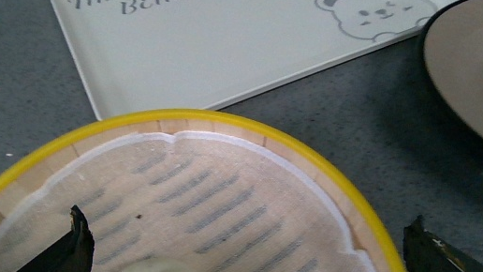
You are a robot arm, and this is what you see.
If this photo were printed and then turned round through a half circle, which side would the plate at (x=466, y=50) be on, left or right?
Left
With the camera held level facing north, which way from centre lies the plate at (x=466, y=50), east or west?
East
